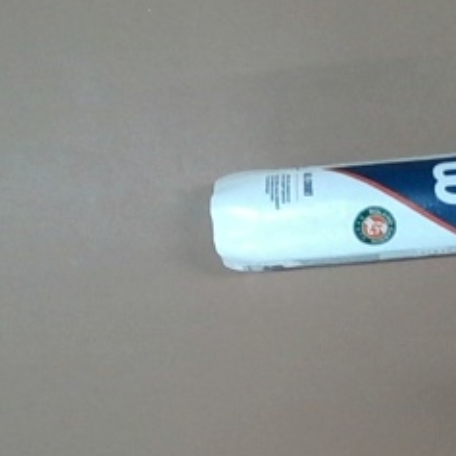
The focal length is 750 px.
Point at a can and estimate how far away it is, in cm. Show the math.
Pixel: (433, 204)
Edges: (354, 165), (363, 261)
Size in pixels = √((363 - 354)² + (261 - 165)²) = 96 px
Physical size ≈ 6.9 cm
Depth = focal length × physical size / size in pixels = 750 × 6.9 / 96 = 53.9 cm
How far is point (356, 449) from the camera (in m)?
0.626
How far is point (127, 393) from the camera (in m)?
0.626
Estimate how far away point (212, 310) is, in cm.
61.3
